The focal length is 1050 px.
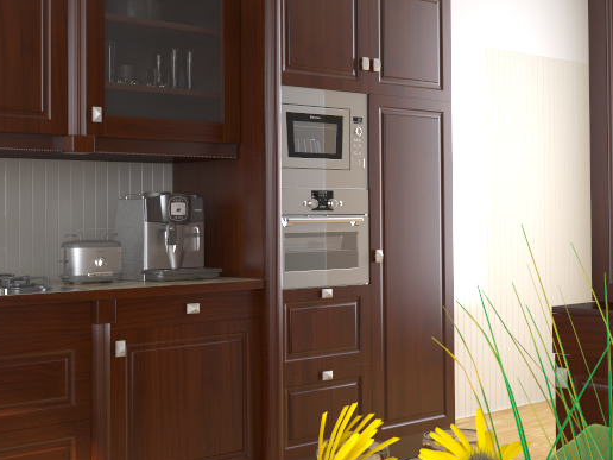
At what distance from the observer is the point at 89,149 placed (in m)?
3.47

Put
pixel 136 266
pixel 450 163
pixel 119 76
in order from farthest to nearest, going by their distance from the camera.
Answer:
pixel 450 163
pixel 136 266
pixel 119 76

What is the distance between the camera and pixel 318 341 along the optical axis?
159 inches

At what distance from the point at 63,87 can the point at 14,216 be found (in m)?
0.62

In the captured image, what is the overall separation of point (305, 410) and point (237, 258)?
629 mm

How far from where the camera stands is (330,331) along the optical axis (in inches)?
160

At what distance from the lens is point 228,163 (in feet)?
13.1

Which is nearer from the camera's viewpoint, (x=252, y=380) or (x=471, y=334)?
(x=252, y=380)

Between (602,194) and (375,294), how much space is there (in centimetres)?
156

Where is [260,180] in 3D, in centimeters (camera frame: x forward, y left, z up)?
(384, 17, 18)

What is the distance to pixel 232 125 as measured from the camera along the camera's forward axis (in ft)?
12.8

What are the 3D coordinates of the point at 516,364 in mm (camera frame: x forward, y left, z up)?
(5738, -1151, -736)

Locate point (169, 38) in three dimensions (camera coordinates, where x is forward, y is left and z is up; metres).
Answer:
(3.72, 0.48, 0.68)

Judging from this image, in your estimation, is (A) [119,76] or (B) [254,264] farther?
(B) [254,264]

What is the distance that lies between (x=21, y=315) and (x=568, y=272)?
3692 mm

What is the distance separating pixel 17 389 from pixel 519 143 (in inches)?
133

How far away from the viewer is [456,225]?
5.41 metres

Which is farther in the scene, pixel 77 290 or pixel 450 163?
pixel 450 163

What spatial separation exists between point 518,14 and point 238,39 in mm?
2388

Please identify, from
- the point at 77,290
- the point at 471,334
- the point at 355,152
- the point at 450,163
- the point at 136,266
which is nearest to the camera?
the point at 77,290

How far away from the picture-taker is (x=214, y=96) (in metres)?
3.85

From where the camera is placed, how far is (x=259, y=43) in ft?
12.6

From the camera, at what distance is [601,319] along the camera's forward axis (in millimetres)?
2621
